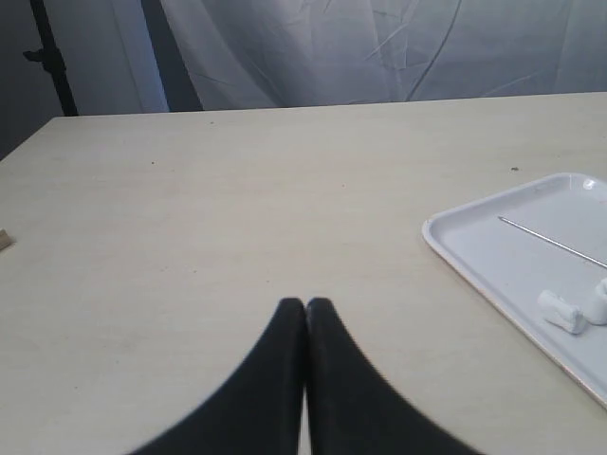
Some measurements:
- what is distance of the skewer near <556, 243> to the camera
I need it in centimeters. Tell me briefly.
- Around 38 cm.
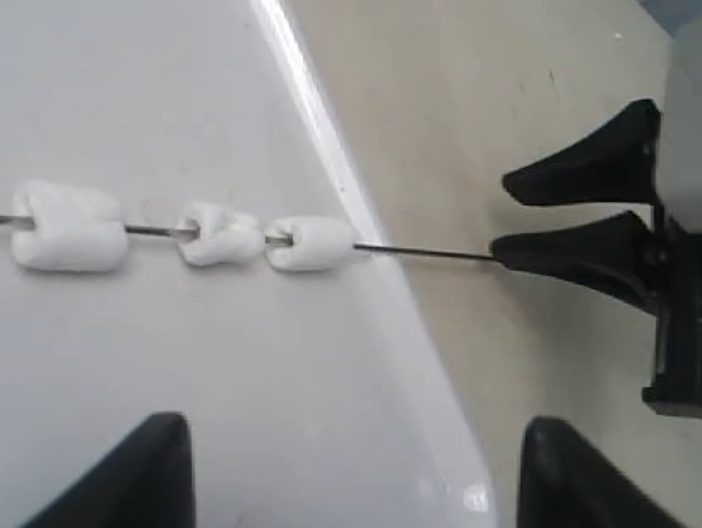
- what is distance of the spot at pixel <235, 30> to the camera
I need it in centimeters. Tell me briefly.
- Around 29 cm.
